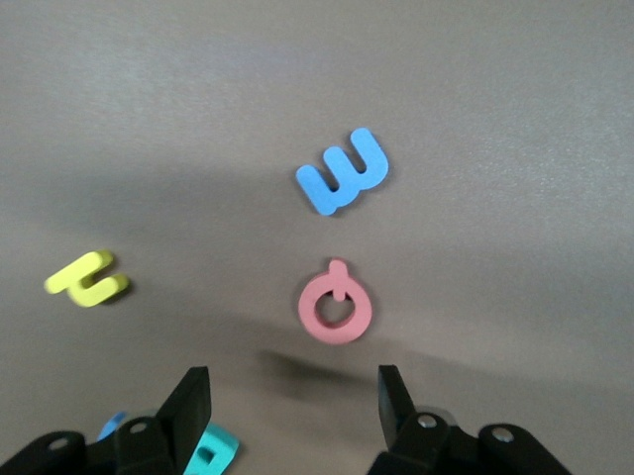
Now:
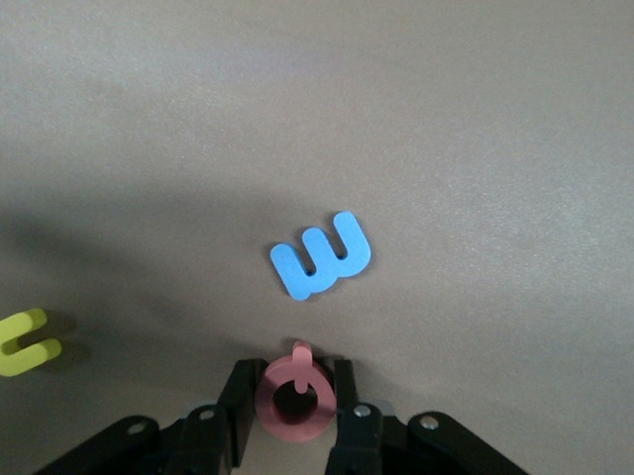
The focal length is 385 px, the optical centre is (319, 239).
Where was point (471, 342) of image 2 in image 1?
[491, 241]
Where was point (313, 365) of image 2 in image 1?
[348, 277]
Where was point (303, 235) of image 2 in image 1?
[324, 155]
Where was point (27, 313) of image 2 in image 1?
[97, 252]
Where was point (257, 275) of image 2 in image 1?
[286, 199]
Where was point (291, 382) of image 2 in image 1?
[330, 292]
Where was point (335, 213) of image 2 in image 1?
[351, 131]
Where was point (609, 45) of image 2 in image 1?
out of view
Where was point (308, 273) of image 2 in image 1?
[332, 189]
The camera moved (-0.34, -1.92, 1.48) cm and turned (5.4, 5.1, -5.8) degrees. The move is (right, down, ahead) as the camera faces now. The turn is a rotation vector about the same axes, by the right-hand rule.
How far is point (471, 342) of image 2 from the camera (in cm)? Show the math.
In image 1: (491, 241)
Lens distortion: small
Corrected for the turn = (491, 241) rotated by (-5.4, -5.1, 5.8) degrees = (450, 292)
Parallax in y = 292 - 342 = -50 px
Pixels from centre = 292 - 239 = 53 px
Depth = (focal length * move down - pixels from centre * move ahead) / parallax = (385 * (-1.92) - 53 * 1.48) / (-50) = (-739.2 - 78.44) / (-50) = -817.64 / (-50) = 16.4 cm
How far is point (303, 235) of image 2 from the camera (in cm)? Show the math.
In image 1: (324, 155)
Lens distortion: small
Corrected for the turn = (324, 155) rotated by (-5.4, -5.1, 5.8) degrees = (296, 191)
Parallax in y = 191 - 235 = -44 px
Pixels from centre = 191 - 239 = -48 px
Depth = (focal length * move down - pixels from centre * move ahead) / parallax = (385 * (-1.92) - (-48) * 1.48) / (-44) = (-739.2 - (-71.04)) / (-44) = -668.16 / (-44) = 15.2 cm
